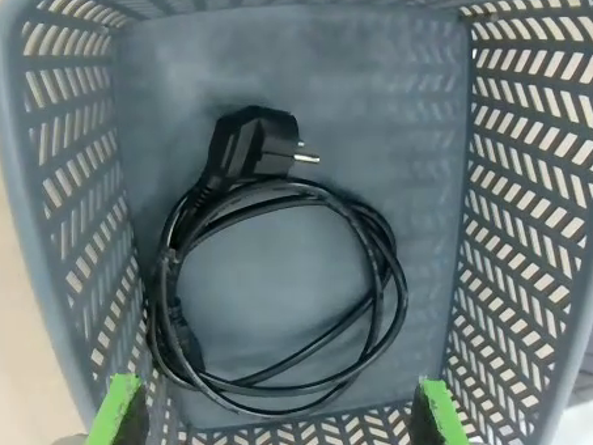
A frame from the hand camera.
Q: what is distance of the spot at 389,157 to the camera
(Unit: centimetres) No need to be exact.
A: 27 centimetres
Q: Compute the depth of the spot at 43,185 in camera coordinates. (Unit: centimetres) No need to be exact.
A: 14 centimetres
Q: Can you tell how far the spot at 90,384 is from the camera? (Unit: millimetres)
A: 165 millimetres
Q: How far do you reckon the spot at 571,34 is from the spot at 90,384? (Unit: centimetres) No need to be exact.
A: 24 centimetres
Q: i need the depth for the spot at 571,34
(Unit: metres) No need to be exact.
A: 0.17 metres
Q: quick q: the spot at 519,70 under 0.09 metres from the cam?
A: No
